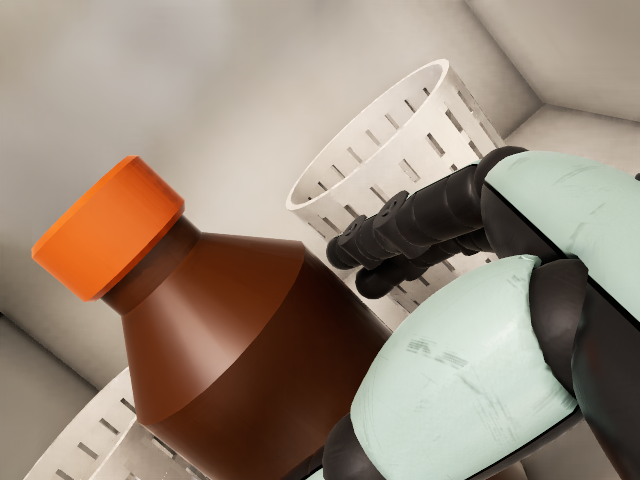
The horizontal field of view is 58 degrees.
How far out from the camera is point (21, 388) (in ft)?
1.138

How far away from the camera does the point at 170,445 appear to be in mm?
135

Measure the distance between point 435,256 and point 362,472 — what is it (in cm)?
9.4

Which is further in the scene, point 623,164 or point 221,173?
point 221,173

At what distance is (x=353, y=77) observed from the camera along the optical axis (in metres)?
0.347

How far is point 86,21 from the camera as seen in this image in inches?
12.91

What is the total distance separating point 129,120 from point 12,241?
0.108 meters

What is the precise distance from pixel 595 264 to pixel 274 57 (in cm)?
29.6

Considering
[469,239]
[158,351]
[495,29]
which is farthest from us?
[495,29]

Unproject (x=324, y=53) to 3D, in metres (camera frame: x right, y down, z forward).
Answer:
(0.003, -0.109, 0.341)

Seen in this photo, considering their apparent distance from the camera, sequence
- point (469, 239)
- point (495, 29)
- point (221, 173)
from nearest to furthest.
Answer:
point (469, 239) → point (495, 29) → point (221, 173)

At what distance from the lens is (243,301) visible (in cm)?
12.7

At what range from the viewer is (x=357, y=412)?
89 mm

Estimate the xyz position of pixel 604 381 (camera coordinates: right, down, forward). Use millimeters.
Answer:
(31, 15, 63)

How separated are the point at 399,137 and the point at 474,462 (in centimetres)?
14.1

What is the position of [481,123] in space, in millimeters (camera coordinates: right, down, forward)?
(62, -45, 225)

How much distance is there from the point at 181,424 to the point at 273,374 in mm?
23

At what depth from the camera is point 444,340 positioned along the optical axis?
0.258ft

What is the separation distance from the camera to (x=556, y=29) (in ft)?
0.857

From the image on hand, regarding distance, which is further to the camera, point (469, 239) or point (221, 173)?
point (221, 173)

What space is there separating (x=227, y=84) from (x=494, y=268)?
0.290m

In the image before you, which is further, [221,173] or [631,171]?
[221,173]

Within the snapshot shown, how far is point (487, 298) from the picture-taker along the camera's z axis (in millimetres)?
77
